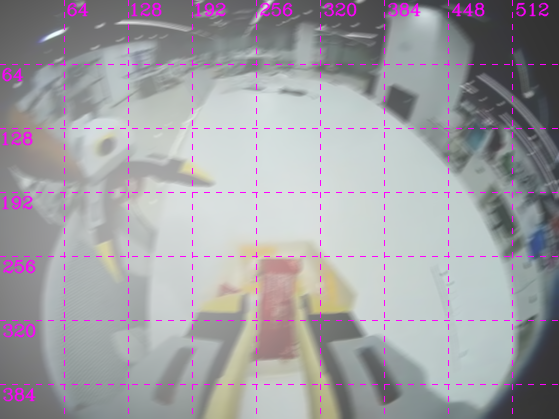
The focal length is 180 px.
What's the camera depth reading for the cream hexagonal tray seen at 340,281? 251mm
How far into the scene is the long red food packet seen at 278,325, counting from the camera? 112mm
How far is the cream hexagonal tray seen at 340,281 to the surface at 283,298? 155mm
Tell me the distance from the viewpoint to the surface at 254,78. 1034mm
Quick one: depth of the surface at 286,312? 121mm
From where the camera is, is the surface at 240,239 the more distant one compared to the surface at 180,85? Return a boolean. false
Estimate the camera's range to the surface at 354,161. 491mm
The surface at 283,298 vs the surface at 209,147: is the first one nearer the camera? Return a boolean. true
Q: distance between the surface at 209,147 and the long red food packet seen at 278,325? 500mm
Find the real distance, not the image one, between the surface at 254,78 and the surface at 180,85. 5127mm
